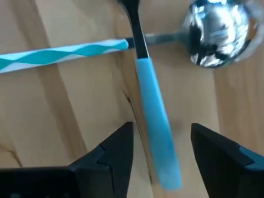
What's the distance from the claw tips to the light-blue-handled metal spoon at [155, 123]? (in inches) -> 0.5
